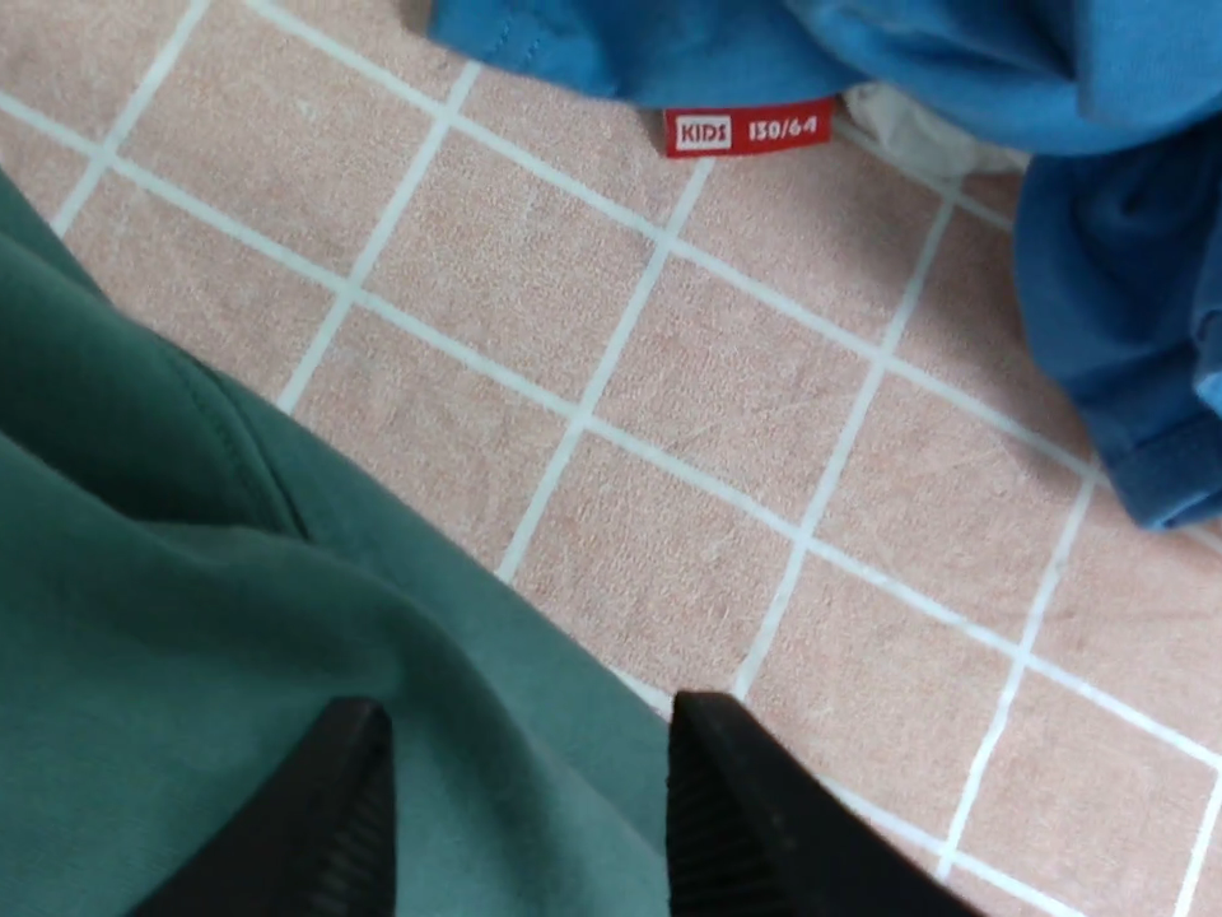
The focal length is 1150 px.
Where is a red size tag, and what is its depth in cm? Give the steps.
Location: (747, 129)
Edge pixels: (664, 135), (829, 123)
Apparent size = sqrt((829 - 664)**2 + (135 - 123)**2) = 165 px
Real size ~ 3.0 cm
Depth = focal length * real size / apparent size = 1150 * 3.0 / 165 = 20.9 cm
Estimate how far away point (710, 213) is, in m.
0.219
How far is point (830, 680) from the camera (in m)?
0.208
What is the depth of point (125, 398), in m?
0.176
